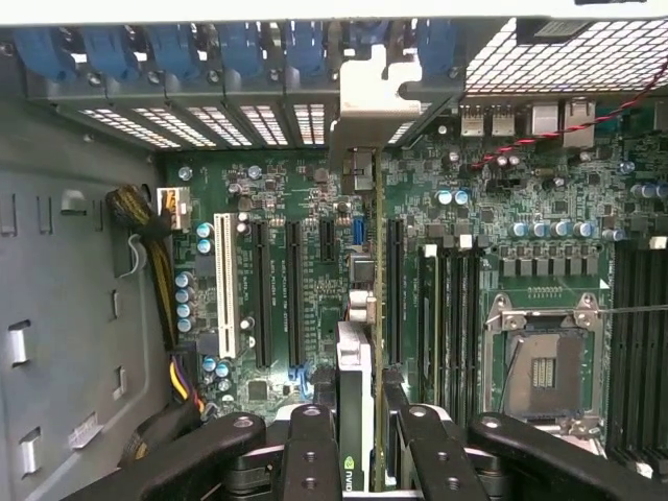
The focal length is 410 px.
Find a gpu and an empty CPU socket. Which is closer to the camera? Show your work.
Gpu: at (354, 365), depth ≈ 13.5 cm
Empty CPU socket: at (543, 370), depth ≈ 26.1 cm
Comparison: 13.5 < 26.1
Closer to the camera: gpu
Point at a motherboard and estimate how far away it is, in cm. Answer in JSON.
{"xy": [272, 188], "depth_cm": 24.9}
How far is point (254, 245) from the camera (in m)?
0.248
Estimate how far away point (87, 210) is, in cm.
17.5
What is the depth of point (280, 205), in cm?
25.1
